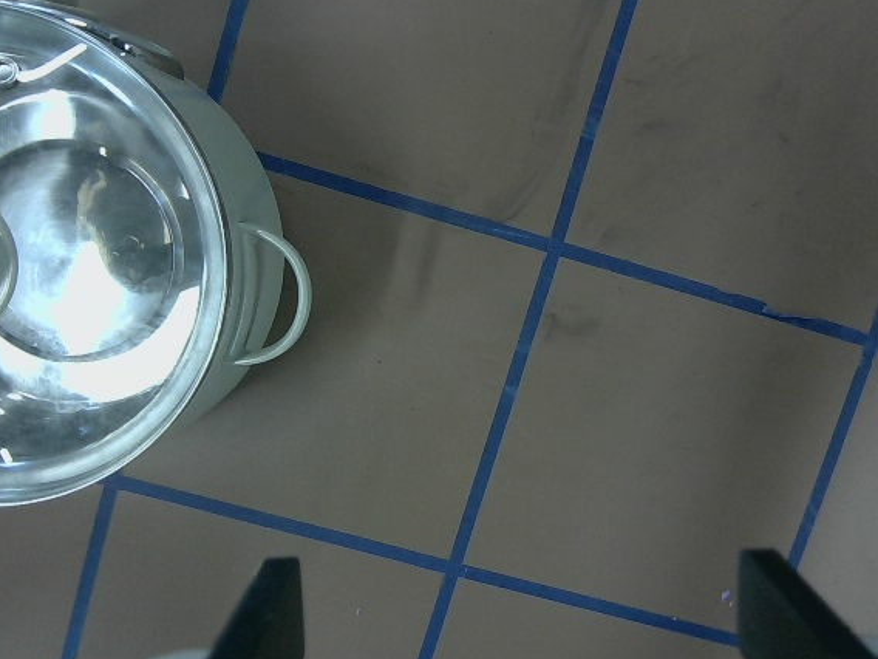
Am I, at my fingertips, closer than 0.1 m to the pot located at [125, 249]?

no

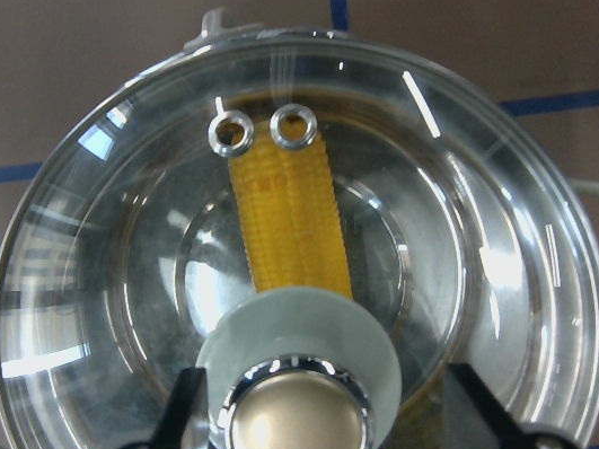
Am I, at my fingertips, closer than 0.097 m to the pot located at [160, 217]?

no

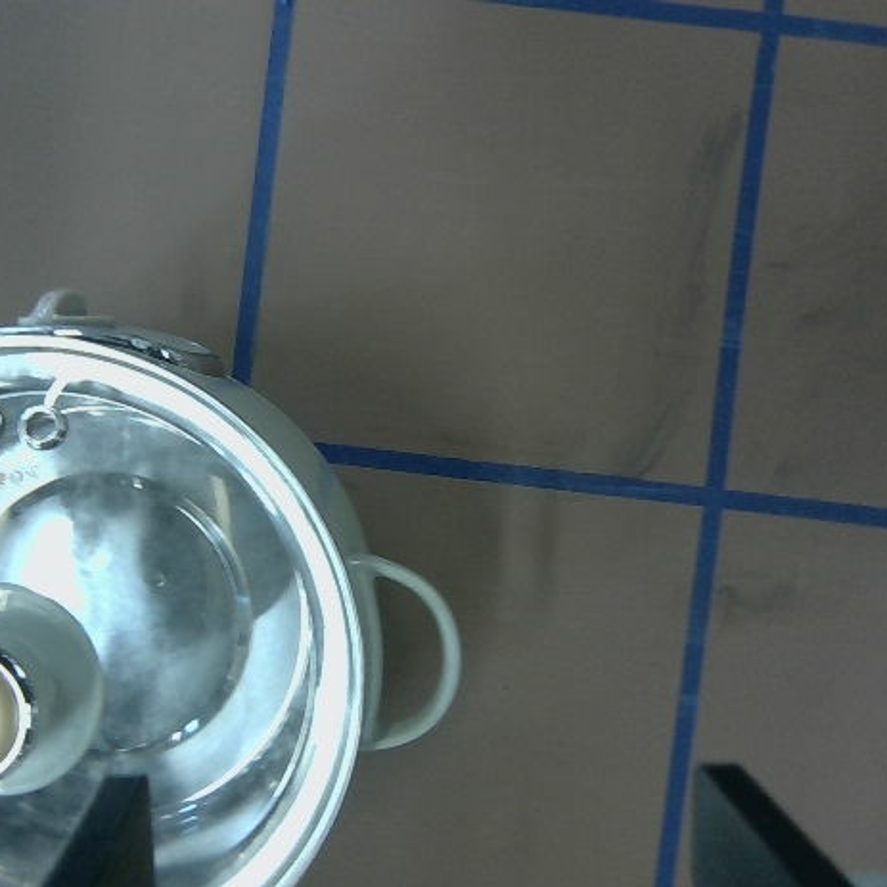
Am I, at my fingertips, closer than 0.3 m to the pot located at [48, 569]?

yes

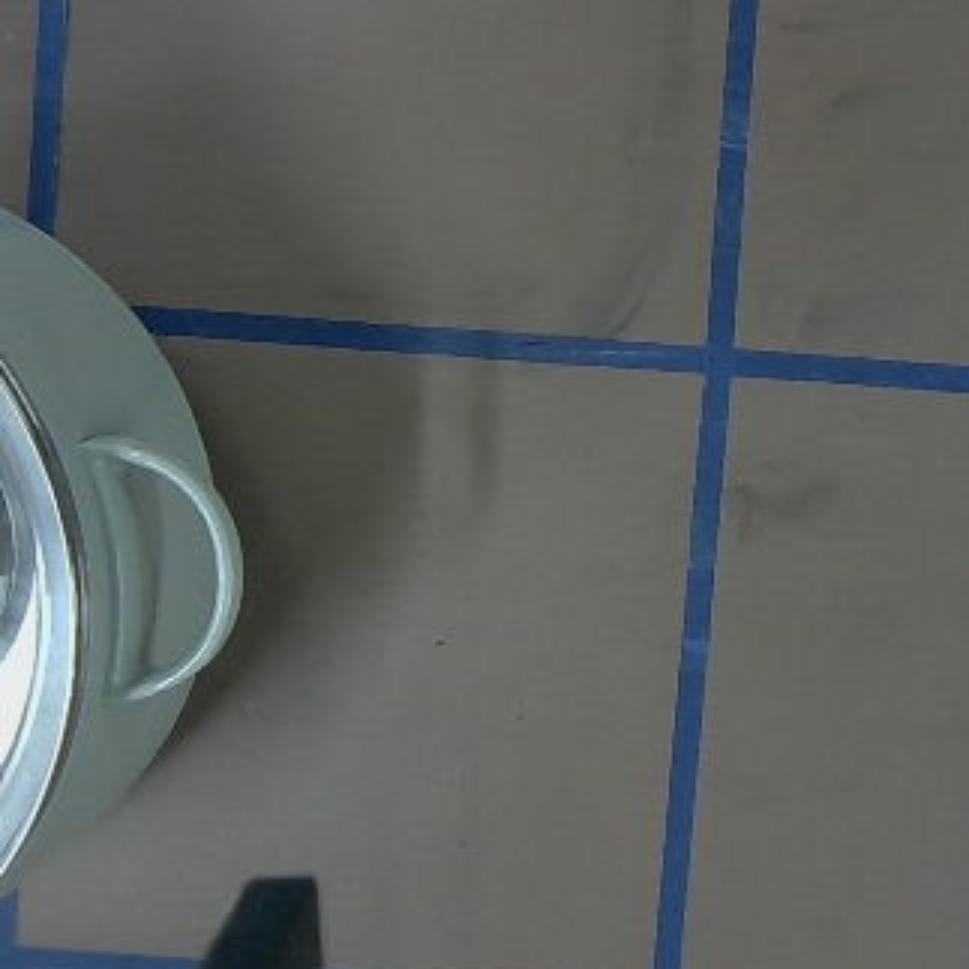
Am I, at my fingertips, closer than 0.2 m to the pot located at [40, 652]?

no

